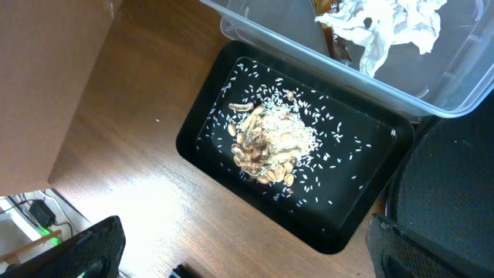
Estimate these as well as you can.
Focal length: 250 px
I'm wondering whether the black tray near (x=323, y=221) is less wide than 9 centimetres.
No
Estimate how far from the lens the white tissue near (x=405, y=18) is. Report lengths in centimeters. Round it. Don't use digits.
Twenty-eight centimetres
Let me know the depth of the black tray near (x=323, y=221). Report lengths in centimeters. Round it. Don't use digits.
Thirty-four centimetres
Along its longest axis, how long is the black tray near (x=323, y=221) in centimeters? Round it. Don't use digits.
Twenty-eight centimetres
